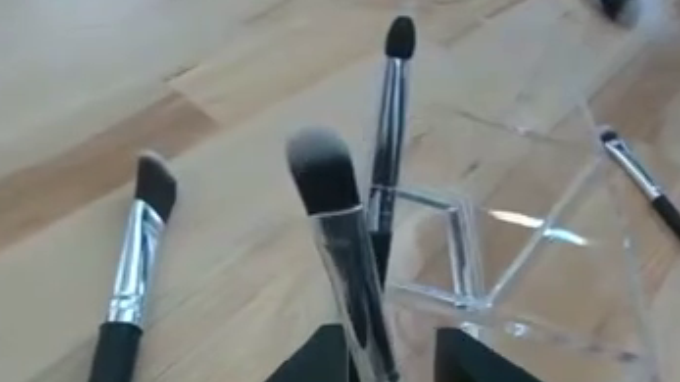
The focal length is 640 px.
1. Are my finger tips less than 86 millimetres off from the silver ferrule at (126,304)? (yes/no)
No.
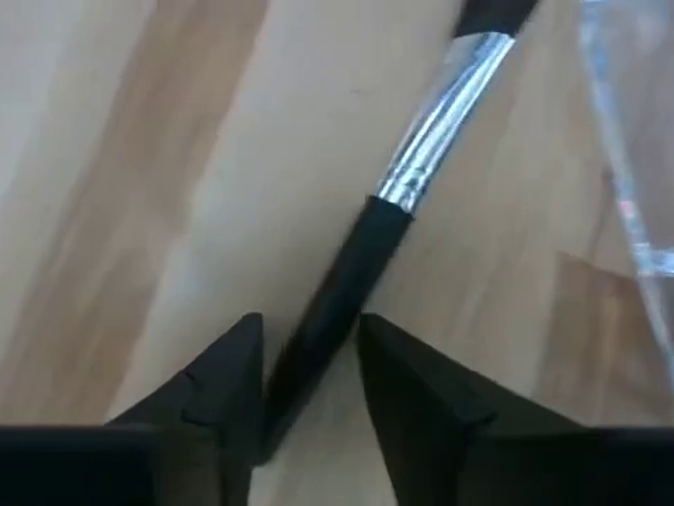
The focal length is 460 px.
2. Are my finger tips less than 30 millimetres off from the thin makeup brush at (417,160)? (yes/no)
No.
